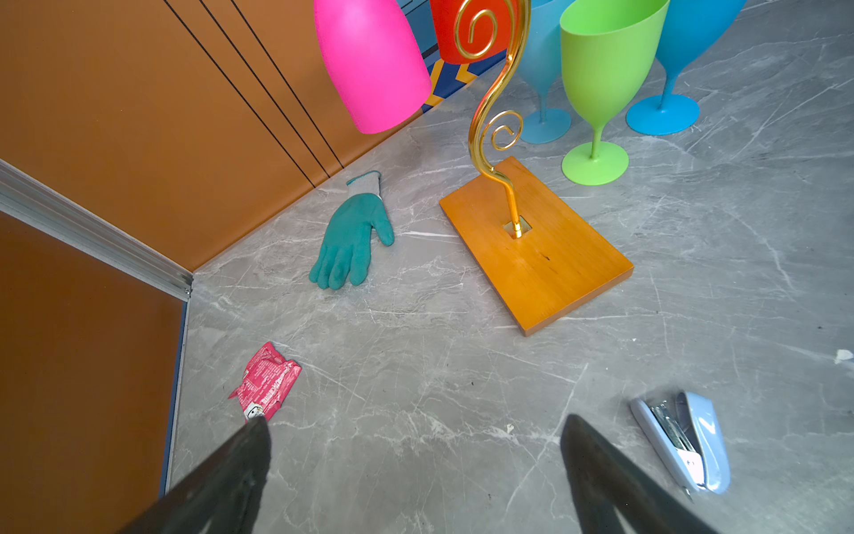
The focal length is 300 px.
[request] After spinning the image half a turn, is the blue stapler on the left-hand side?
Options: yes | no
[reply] yes
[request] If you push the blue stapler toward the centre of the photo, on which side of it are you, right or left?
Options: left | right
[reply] right
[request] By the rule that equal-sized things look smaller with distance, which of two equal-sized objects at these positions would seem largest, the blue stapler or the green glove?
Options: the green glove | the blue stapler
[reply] the blue stapler
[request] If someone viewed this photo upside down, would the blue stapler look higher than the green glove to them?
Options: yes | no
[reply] yes
